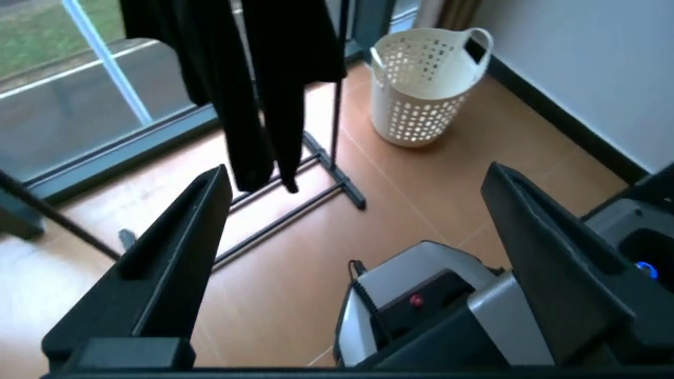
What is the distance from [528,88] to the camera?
4.721ft

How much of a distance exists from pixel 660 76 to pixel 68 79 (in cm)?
186.2

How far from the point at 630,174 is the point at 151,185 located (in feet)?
6.01

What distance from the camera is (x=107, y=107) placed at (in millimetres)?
1181

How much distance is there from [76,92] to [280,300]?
937 millimetres

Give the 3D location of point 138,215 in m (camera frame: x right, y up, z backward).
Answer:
(-0.702, -0.092, -1.217)

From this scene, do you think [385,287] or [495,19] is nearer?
[385,287]

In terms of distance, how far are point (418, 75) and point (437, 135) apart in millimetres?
263

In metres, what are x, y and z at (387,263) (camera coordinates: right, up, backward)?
(0.147, -0.205, -0.945)

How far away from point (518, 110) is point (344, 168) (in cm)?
84.9

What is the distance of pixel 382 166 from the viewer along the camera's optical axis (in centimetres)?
134.2

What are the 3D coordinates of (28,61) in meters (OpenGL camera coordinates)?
(-0.849, 0.357, -0.939)

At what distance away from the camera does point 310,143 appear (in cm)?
135.5

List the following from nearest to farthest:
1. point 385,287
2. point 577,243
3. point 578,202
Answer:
point 577,243 → point 385,287 → point 578,202

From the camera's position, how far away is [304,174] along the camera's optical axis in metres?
1.31

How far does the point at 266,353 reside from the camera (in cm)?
104.3

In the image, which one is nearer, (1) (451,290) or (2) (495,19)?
(1) (451,290)

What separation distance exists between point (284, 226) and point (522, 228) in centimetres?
108.5

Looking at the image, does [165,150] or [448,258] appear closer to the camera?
[448,258]

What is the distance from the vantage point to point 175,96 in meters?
1.32

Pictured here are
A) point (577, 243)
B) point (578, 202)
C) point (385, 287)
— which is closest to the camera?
point (577, 243)

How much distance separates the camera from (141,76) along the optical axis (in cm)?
117.7

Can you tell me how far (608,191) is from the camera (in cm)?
132.6
